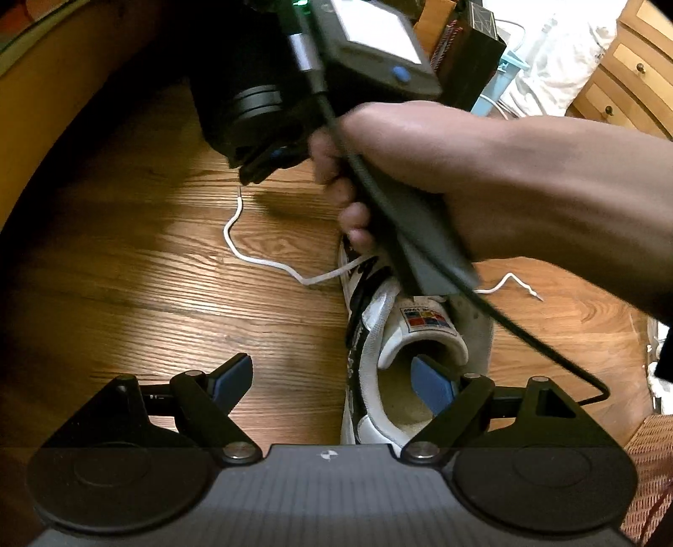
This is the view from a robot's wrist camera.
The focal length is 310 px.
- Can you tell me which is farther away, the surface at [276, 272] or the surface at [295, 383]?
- The surface at [276, 272] is more distant.
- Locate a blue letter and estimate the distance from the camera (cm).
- I don't see any blue letter in this image.
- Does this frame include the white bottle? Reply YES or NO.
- NO
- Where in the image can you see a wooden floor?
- [125, 274]
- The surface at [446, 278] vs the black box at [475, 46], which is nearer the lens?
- The surface at [446, 278] is nearer.
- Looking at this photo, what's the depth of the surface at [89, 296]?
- Depth: 23.8 cm.
